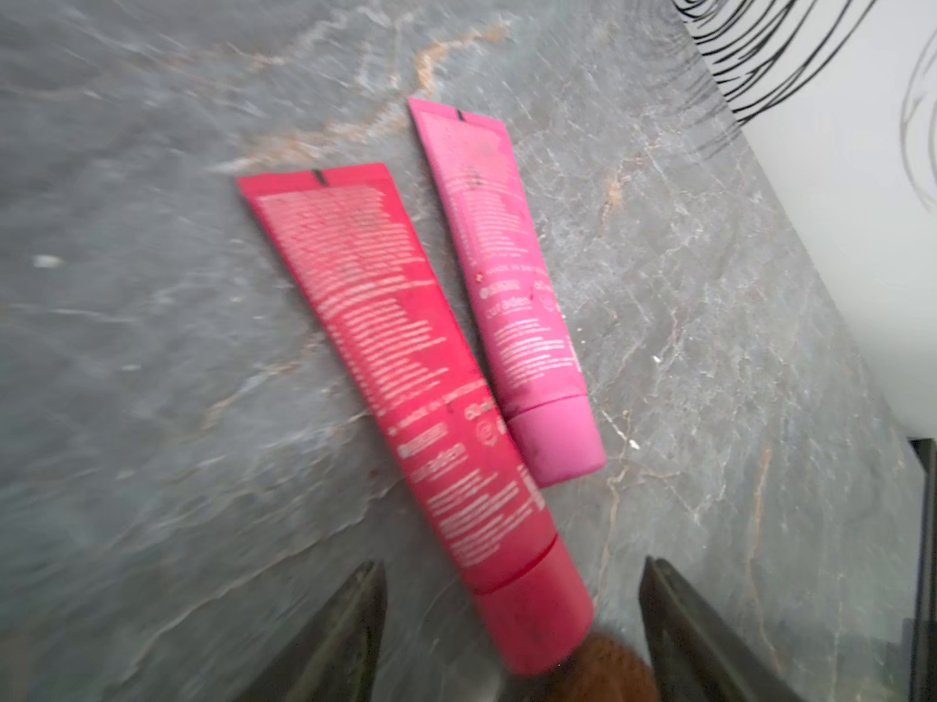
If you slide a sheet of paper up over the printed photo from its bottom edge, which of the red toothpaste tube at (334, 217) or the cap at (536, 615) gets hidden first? the cap
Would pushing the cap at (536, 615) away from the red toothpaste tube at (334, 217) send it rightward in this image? yes
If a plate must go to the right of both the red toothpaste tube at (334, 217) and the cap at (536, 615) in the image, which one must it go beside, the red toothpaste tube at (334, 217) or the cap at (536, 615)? the cap
